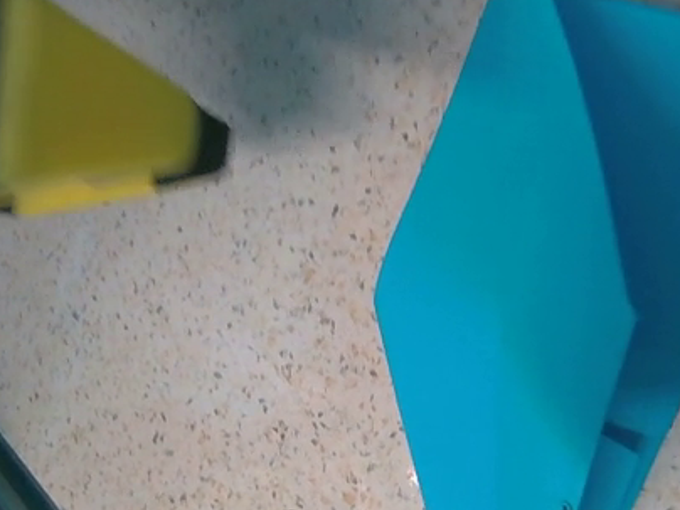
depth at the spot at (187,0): 30.3 centimetres.
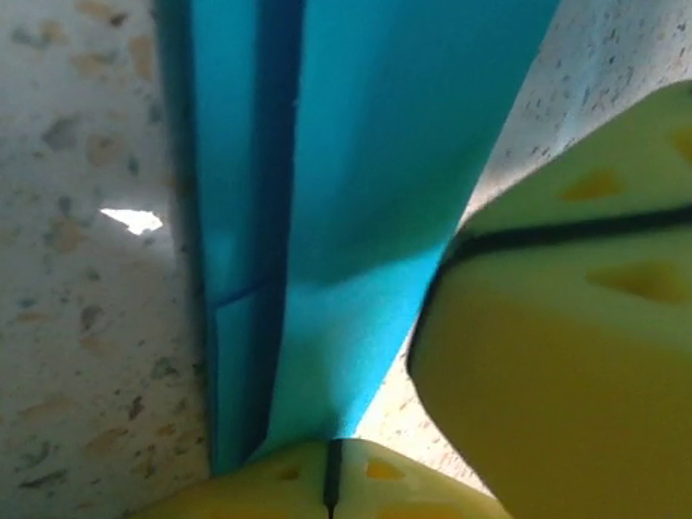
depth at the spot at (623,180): 5.3 centimetres.
